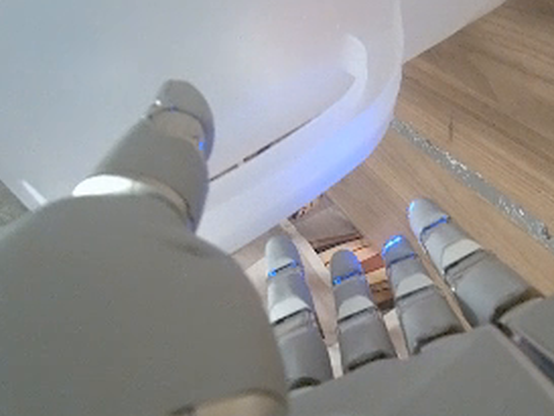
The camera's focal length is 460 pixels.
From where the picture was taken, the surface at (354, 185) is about 658 mm away.
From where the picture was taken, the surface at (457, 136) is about 367 mm away.
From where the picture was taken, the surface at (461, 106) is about 345 mm away.
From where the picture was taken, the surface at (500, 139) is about 317 mm away.
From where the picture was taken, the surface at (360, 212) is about 686 mm away.
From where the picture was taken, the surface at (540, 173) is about 290 mm away.
